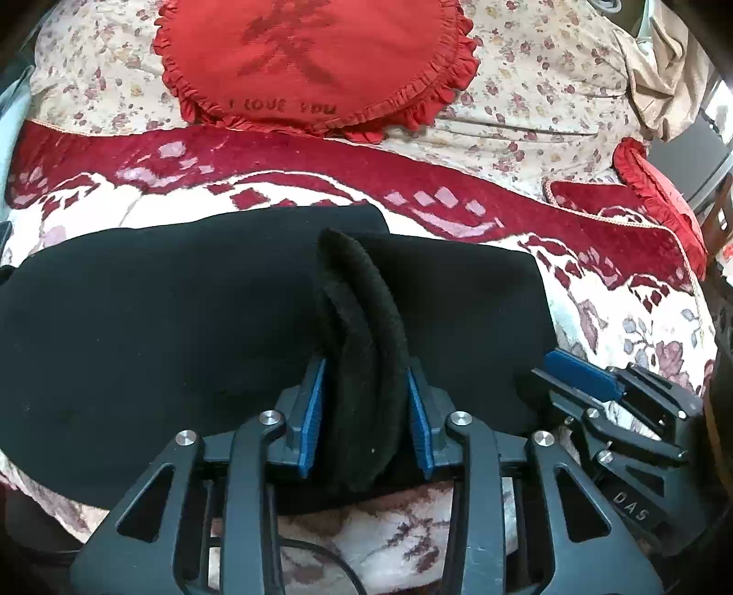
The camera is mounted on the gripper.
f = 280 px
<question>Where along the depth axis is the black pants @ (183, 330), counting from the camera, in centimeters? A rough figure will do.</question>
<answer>roughly 11 centimeters</answer>
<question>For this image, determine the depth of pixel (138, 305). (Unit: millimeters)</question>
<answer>roughly 108 millimeters</answer>
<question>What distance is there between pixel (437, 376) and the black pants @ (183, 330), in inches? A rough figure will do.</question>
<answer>roughly 5 inches</answer>
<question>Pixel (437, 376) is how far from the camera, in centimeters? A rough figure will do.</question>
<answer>roughly 13 centimeters</answer>
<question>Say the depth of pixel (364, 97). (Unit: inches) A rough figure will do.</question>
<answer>roughly 11 inches</answer>
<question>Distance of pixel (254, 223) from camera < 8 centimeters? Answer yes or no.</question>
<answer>no</answer>
